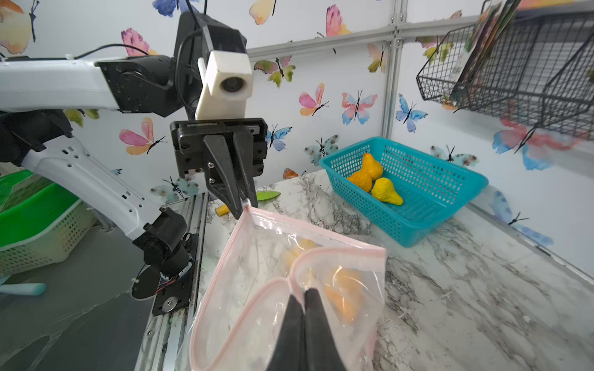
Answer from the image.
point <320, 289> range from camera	11.7 centimetres.
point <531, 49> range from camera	37.2 centimetres.
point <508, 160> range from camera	48.8 centimetres.
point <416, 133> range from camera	72.2 centimetres.
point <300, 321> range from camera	7.4 centimetres.
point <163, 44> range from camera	54.1 centimetres.
